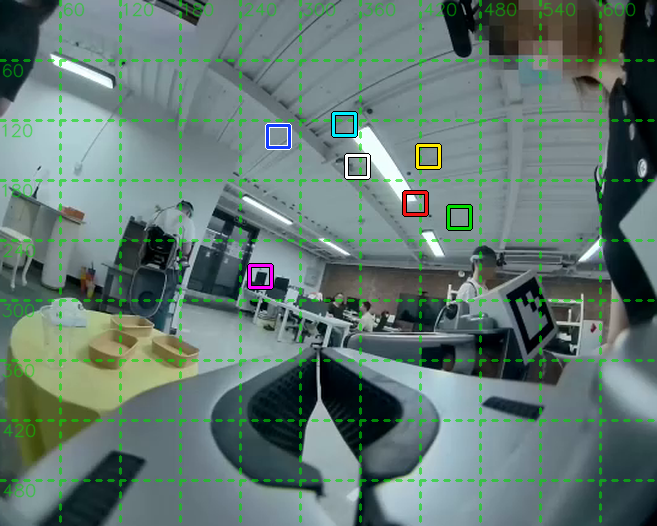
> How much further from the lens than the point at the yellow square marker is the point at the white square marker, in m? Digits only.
0.48
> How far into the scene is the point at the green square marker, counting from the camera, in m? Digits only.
2.81
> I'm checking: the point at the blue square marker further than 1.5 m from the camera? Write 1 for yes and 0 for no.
1
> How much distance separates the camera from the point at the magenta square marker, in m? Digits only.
4.66
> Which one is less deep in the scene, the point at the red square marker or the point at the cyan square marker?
point at the cyan square marker
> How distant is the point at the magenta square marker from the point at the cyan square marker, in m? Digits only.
3.99
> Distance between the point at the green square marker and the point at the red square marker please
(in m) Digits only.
0.85
